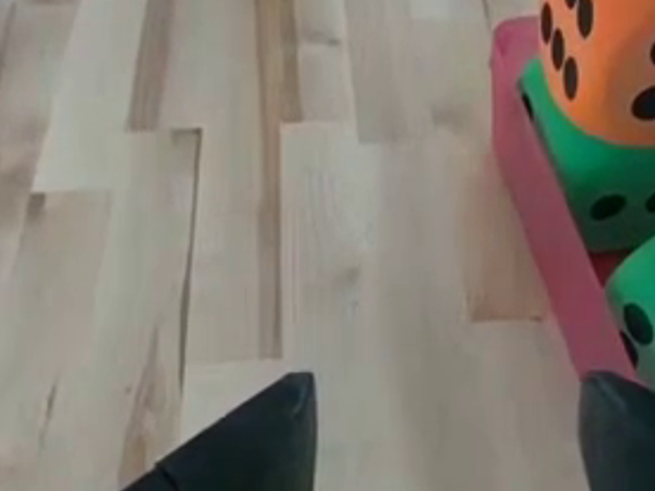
(1) From where this photo was taken, how far away is the spot at [468, 141]? (Unit: millimeters) Tell me briefly.
Solution: Looks like 429 mm.
(2) Depth check: which is nearer the camera, the spot at [274, 224] or the spot at [53, 487]? Tell me briefly.
Solution: The spot at [53, 487], by the look of it.
(3) Find the distance between the spot at [385, 269] and the camera. (Unit: millimeters) Answer in a sentence.
Solution: The spot at [385, 269] sits about 374 mm away.
(4) I want to know how far the spot at [295, 423] is from the camera. (Unit: millimeters) Tell me briefly.
Solution: 87 mm or so.
(5) The spot at [518, 145] — depth? (Unit: millimeters) Tell me briefly.
Solution: Estimated at 362 mm.
(6) How far apart, point to point, are the spot at [274, 224] and the spot at [295, 423]? (Unit: millimeters) Answer in a sentence.
Solution: I'd say 310 mm.
